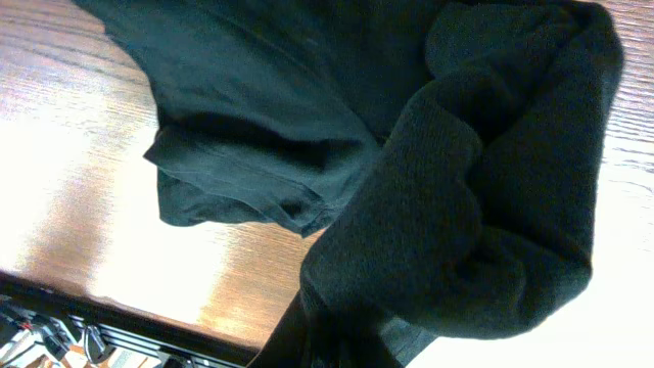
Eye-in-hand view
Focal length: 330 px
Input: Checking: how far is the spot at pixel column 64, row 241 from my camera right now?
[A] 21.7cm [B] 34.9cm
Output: B
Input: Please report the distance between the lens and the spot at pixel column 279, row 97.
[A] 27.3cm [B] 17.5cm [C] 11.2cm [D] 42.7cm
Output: B
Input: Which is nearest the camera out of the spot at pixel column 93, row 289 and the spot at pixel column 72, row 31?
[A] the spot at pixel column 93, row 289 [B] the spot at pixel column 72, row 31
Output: B
